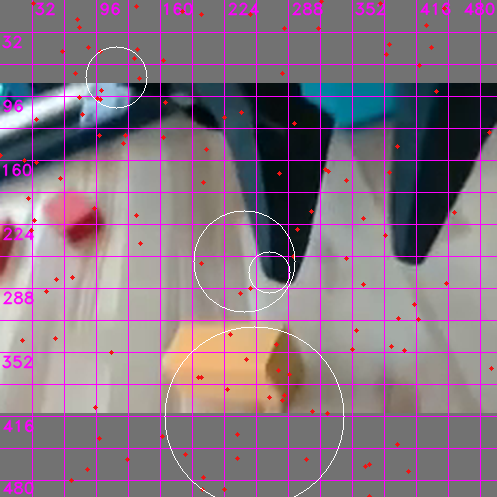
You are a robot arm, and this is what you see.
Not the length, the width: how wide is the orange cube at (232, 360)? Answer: 0.036m
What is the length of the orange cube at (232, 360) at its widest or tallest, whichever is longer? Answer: 0.066m
